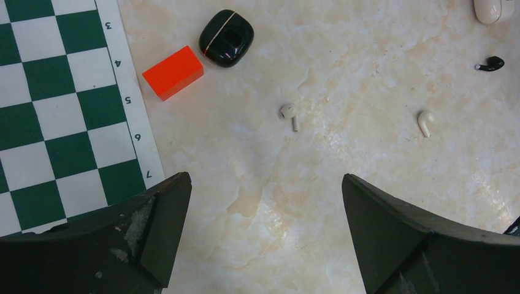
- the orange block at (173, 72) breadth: 1.2 in
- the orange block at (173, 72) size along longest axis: 2.0 in
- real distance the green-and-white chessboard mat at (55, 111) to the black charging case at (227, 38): 6.9 in
